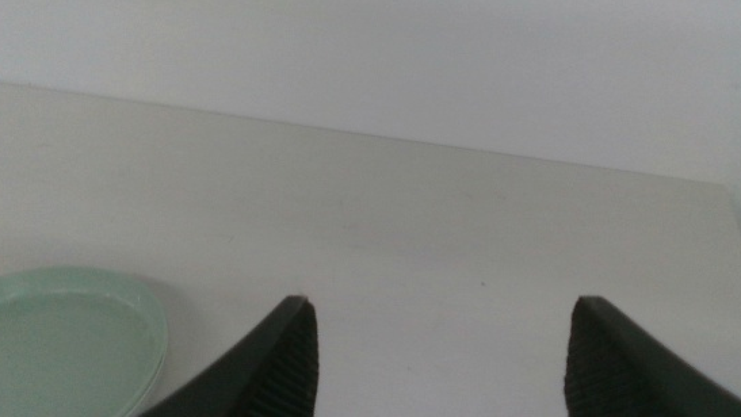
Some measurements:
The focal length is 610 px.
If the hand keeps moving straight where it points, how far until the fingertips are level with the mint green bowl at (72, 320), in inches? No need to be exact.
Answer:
11
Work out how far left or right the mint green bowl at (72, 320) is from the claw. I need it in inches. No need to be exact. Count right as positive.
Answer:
-10
